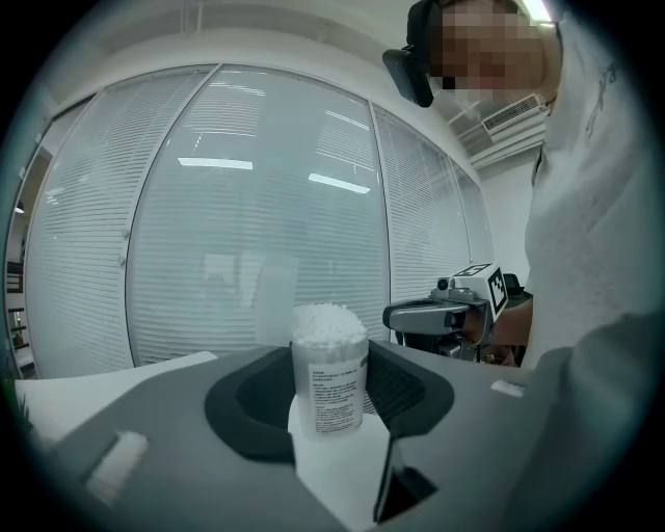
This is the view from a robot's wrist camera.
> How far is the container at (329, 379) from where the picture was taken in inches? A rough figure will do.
3 inches.
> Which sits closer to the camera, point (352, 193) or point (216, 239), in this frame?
Point (216, 239).
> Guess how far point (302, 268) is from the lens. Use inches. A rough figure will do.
22 inches.
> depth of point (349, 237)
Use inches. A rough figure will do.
26 inches.
